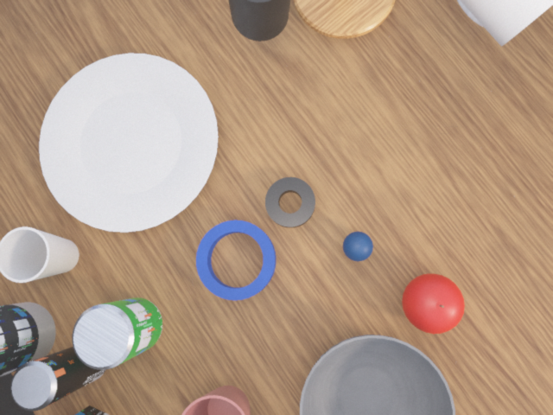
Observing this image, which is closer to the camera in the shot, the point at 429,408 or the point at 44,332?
the point at 429,408

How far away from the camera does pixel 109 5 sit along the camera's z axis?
687mm

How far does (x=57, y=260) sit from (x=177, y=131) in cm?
23.7

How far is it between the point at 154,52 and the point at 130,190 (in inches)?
8.36

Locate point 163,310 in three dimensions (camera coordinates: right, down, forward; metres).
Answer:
(-0.157, 0.144, 0.623)

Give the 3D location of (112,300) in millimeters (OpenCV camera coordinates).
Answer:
(-231, 131, 630)

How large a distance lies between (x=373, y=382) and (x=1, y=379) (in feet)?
2.71

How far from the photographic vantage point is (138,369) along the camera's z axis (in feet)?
2.02

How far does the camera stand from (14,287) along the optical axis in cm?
64.3

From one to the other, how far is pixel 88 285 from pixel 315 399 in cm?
35.0

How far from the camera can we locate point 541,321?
23.00 inches

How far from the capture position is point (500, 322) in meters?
0.59

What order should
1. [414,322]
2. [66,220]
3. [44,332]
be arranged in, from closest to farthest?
[414,322], [44,332], [66,220]

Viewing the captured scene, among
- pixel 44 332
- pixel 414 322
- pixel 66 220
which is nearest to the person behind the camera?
pixel 414 322

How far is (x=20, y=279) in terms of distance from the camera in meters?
0.55

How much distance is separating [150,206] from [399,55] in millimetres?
415

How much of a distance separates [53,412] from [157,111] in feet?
1.47

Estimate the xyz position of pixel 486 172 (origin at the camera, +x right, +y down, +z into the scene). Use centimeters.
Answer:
(28.8, -4.8, 61.3)

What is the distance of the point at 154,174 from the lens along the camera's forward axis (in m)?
0.64

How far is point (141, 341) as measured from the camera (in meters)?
0.54

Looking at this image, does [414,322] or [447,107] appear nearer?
[414,322]

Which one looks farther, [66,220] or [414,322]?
[66,220]

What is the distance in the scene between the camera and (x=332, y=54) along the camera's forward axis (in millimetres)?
651
